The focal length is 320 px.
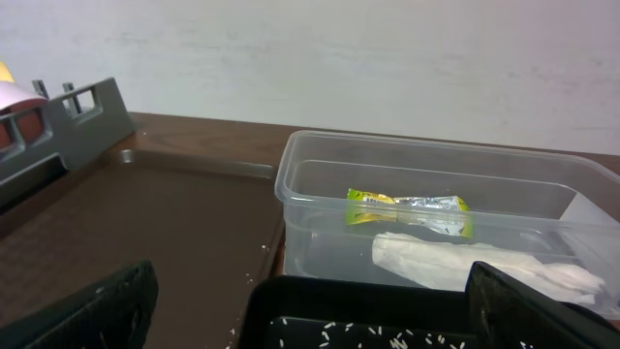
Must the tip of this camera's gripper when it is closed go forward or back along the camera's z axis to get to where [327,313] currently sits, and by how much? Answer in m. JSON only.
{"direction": "forward", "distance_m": 0.169}

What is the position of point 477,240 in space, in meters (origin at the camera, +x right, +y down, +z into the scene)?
(0.179, 0.072, 0.330)

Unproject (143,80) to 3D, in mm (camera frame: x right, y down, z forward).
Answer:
(-320, -180, 613)

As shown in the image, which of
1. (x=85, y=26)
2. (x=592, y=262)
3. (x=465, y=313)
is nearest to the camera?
(x=465, y=313)

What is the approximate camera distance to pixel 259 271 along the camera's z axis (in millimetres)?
305

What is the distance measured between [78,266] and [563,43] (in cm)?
72.2

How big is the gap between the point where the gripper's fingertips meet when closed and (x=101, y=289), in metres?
0.053

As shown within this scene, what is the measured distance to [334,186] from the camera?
0.369 meters

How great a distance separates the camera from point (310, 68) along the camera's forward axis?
56.5cm

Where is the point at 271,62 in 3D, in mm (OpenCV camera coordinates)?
(-64, -200, 568)

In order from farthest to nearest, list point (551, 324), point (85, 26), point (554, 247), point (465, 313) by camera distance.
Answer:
point (85, 26) > point (554, 247) > point (465, 313) > point (551, 324)

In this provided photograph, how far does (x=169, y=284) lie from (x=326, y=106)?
419 millimetres

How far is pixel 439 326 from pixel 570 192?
8.54 inches

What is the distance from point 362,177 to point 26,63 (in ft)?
2.324

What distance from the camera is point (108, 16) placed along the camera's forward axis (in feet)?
1.835

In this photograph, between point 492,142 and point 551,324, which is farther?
point 492,142

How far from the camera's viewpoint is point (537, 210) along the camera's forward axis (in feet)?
1.185

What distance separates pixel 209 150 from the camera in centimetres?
51.7

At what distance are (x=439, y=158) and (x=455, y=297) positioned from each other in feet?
0.509

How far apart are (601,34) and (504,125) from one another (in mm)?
182

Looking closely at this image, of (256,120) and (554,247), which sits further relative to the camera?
(256,120)

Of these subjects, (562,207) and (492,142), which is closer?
(562,207)

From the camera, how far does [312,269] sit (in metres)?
0.307

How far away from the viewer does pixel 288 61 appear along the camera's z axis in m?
0.564

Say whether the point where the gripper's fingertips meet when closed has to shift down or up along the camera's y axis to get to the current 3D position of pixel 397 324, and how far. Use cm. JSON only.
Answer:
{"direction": "down", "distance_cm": 9.2}

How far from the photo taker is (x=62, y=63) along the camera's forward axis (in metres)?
0.611

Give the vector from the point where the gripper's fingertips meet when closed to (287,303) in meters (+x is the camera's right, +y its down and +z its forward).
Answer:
(-0.017, 0.075, 0.168)
